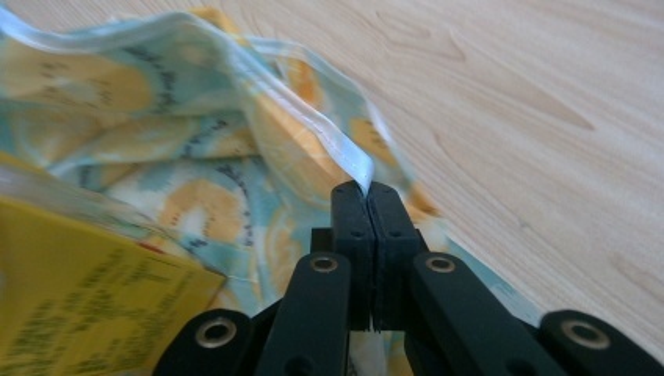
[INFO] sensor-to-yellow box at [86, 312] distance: 9 centimeters
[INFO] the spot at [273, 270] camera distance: 14 centimeters
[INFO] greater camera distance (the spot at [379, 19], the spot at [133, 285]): the spot at [379, 19]
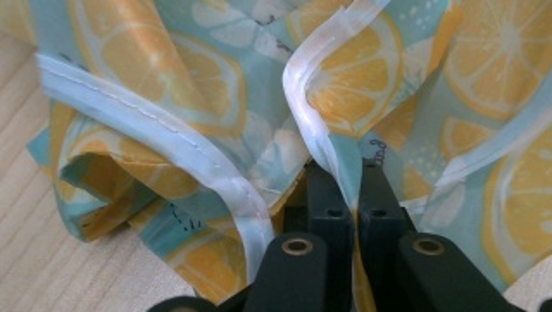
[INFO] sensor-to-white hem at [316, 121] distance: 9 centimeters
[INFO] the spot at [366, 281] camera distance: 8 centimeters
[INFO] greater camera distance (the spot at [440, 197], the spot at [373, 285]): the spot at [440, 197]
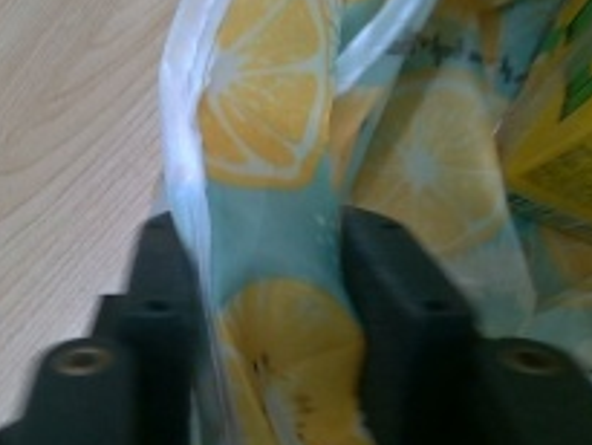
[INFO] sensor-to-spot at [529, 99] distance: 18 centimeters
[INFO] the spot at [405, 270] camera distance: 9 centimeters
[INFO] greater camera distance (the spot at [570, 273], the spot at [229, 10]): the spot at [570, 273]
